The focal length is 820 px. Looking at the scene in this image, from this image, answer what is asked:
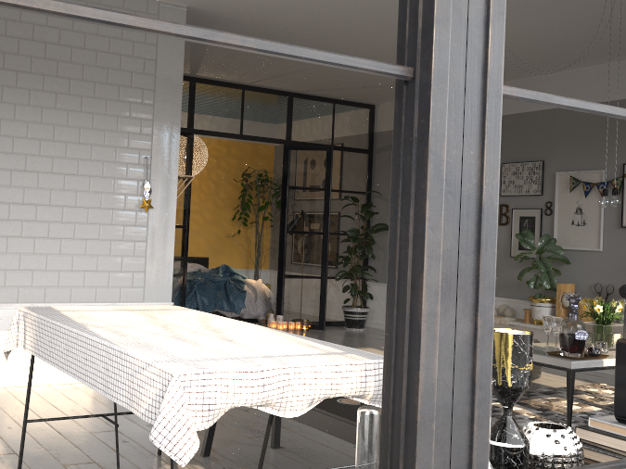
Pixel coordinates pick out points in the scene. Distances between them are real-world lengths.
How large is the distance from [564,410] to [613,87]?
3529 mm

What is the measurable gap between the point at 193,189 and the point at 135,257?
20.5 feet

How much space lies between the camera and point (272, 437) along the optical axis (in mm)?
4575

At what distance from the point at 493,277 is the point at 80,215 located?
5.50 metres

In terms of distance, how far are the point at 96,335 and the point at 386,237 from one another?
801 centimetres

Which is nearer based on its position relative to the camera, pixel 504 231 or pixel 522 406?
pixel 522 406

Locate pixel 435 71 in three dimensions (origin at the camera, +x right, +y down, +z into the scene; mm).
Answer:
(149, -198, 993)

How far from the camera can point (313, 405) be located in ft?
8.64

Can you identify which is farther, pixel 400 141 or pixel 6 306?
pixel 6 306

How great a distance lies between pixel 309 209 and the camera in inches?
406

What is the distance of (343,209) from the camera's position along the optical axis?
35.8ft

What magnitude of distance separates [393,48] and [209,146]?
5.53m

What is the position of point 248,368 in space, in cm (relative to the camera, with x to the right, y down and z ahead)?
(-19, 40, 246)

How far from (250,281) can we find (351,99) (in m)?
2.76

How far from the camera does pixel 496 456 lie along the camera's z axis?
129 centimetres

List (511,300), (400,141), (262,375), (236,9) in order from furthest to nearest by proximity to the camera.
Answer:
(511,300), (236,9), (262,375), (400,141)

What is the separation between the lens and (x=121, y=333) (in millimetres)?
3124

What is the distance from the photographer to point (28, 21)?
5.93m

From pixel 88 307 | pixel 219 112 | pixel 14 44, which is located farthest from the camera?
pixel 219 112

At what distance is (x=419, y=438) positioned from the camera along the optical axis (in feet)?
3.26

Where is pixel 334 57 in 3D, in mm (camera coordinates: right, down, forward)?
(25, -207, 948)

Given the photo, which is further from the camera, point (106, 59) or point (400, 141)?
point (106, 59)

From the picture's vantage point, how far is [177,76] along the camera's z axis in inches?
259
